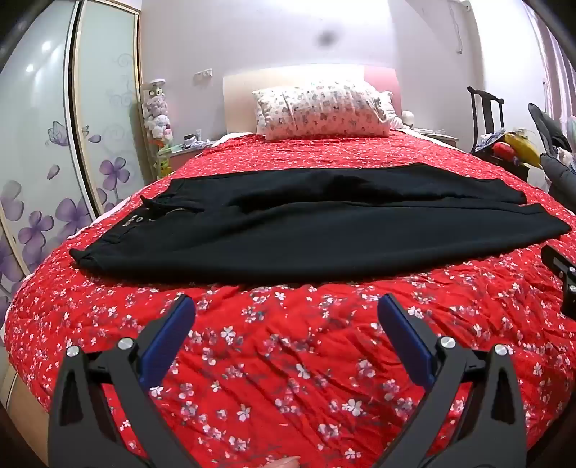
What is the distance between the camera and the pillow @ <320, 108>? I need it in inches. 40 in
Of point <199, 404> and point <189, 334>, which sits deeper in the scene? point <189, 334>
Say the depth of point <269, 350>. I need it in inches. 5 in
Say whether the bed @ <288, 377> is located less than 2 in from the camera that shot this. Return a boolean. false
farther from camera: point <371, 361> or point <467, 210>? point <467, 210>
